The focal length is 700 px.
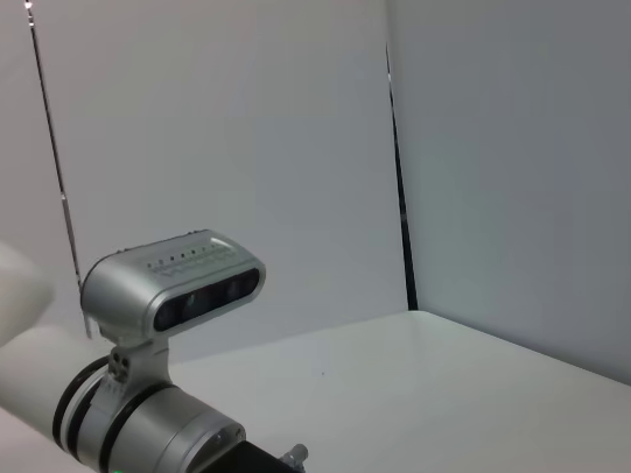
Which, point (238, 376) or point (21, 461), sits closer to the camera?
point (21, 461)

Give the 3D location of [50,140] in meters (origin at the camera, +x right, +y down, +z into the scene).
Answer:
(-0.274, -0.100, 0.750)

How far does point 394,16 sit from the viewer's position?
0.873 m

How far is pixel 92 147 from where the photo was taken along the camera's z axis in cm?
76.6

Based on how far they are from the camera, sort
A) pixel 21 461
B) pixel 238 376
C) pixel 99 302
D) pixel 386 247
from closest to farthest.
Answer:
pixel 99 302 < pixel 21 461 < pixel 238 376 < pixel 386 247

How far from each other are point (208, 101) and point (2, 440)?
406mm

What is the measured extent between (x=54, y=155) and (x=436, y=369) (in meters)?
0.454

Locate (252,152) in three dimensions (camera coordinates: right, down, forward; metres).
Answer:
(-0.074, -0.100, 0.837)

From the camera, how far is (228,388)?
0.725 m

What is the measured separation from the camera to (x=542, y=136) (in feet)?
2.208

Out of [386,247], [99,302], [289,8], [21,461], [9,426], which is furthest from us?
[386,247]

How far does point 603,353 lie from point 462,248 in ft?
0.737

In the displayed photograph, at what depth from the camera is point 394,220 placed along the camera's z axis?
36.52 inches

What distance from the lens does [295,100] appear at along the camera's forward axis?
2.791ft

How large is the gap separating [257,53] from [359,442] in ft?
1.540

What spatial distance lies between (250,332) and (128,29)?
0.371m

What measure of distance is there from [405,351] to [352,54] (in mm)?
368

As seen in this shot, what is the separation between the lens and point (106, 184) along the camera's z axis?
77.7cm

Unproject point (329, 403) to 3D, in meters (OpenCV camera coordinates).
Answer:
(0.013, 0.156, 0.654)

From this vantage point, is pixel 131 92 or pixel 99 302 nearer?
pixel 99 302

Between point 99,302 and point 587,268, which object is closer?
point 99,302

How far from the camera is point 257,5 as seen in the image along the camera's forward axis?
81.9 centimetres

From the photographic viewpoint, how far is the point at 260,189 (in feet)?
2.780
